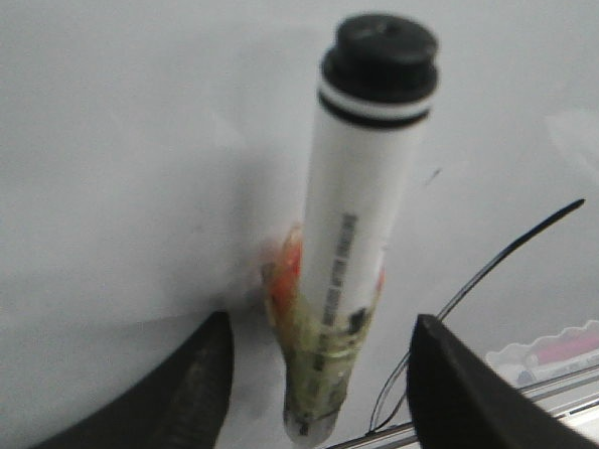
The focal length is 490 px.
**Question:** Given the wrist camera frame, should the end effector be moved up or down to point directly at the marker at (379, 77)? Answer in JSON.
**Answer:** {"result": "up"}

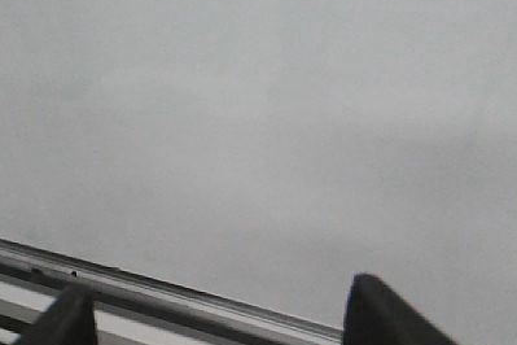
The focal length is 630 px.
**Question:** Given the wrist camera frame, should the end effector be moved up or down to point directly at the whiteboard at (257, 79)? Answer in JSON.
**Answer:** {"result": "up"}

